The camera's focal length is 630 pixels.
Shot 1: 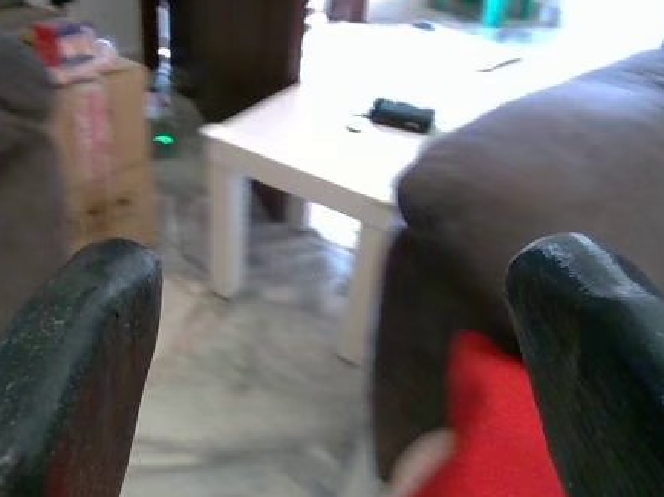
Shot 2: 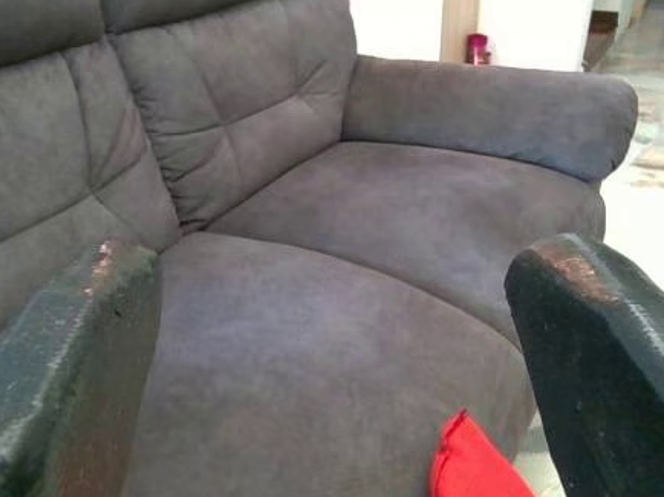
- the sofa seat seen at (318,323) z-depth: 72.6cm.
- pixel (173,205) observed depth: 97.1cm.
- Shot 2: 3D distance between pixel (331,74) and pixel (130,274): 128.5cm.
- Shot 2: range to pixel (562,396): 8.5cm.
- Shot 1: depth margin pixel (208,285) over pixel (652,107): 46.4cm.
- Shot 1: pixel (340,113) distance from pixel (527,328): 99.9cm.
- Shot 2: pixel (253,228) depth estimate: 99.0cm.
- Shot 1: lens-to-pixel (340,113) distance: 106.7cm.
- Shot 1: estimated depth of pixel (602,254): 9.1cm.
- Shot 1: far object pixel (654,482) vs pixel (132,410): Pixel (132,410).
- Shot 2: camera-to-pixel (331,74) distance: 131.3cm.
